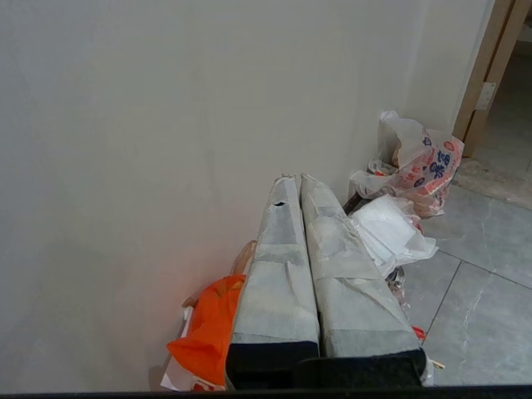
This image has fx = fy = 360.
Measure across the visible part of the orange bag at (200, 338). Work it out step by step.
Actual span ≈ 14.9 cm
Edges: (194, 374), (211, 284)
Span in pixels = √((211 − 194)² + (374 − 284)²) = 92 px
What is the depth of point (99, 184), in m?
0.415
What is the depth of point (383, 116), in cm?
111.1
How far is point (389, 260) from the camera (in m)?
0.862
